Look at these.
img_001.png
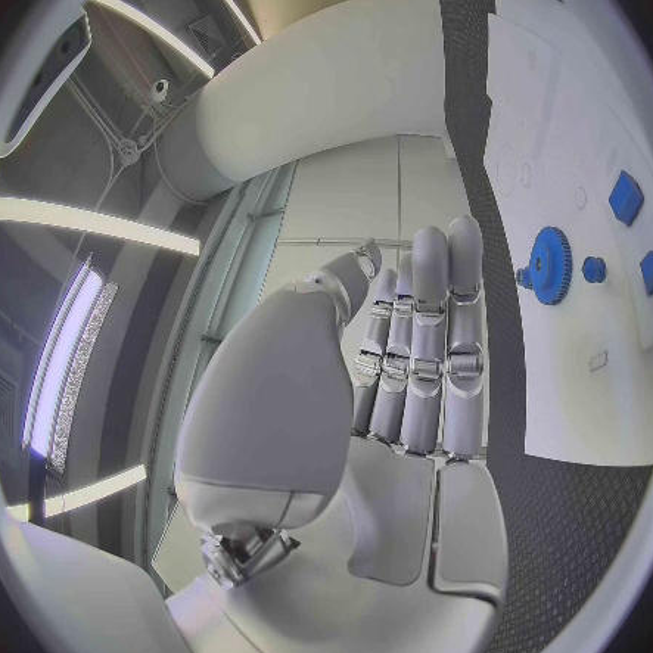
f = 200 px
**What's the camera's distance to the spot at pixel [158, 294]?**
It's roughly 1.24 meters from the lens.

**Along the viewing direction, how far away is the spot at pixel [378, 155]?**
It's 1.31 meters away.

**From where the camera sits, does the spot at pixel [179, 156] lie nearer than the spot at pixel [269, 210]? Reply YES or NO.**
YES.

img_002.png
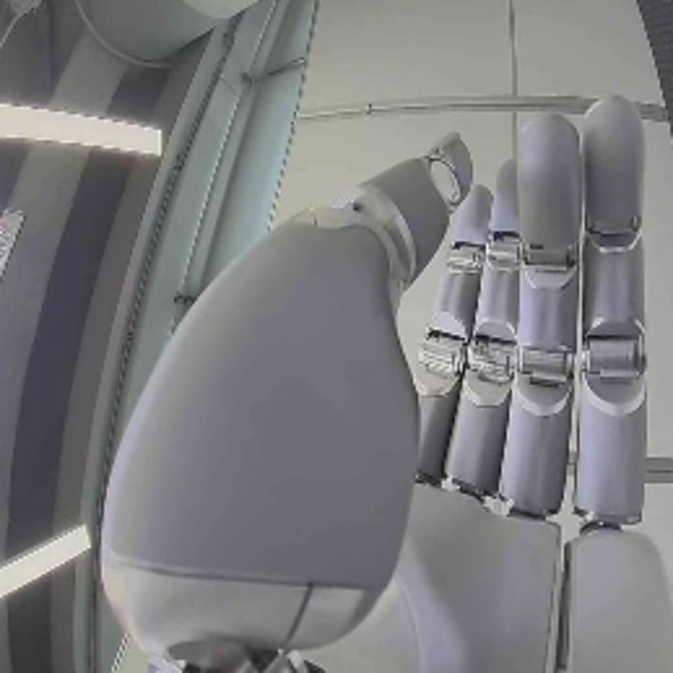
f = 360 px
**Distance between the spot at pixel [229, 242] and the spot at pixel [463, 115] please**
1.17 meters or so.

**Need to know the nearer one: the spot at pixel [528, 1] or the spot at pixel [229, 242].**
The spot at pixel [528, 1] is in front.

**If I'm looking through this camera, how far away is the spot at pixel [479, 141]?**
0.95 meters.

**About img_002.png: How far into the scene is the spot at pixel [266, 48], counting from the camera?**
1.98 meters, roughly.

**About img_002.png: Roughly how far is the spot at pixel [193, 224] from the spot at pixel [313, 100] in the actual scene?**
The distance is about 0.81 meters.

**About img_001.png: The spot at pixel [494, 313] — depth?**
Approximately 0.28 meters.

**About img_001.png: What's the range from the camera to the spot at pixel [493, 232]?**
About 0.26 meters from the camera.

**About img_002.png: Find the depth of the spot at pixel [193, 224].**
About 1.70 meters.

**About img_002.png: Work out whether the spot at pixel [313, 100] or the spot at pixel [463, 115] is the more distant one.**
The spot at pixel [313, 100] is further away.

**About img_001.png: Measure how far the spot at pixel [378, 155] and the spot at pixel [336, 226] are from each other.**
0.64 meters or so.

